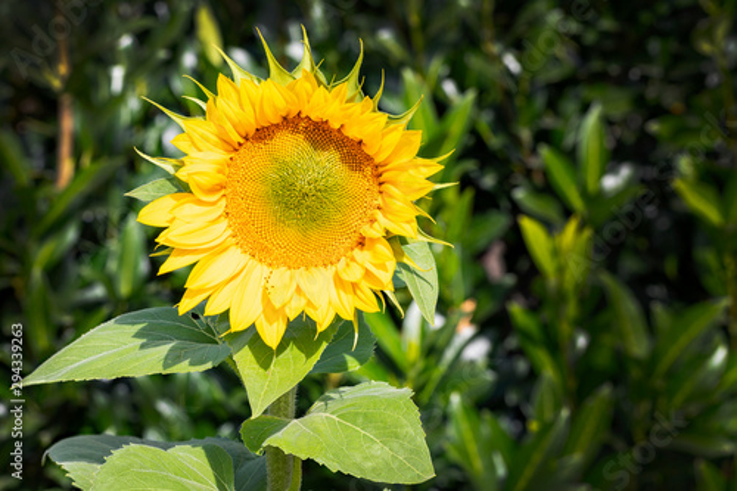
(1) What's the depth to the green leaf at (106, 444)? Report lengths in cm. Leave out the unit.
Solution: 79.8
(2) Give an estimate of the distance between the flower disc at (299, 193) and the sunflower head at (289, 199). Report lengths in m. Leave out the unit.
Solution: 0.008
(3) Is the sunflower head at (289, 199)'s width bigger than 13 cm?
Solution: Yes.
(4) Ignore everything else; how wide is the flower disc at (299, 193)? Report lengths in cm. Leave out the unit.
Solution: 10.5
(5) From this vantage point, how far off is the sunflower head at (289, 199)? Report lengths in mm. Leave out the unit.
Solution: 715
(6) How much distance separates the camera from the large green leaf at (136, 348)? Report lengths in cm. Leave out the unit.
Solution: 71.7
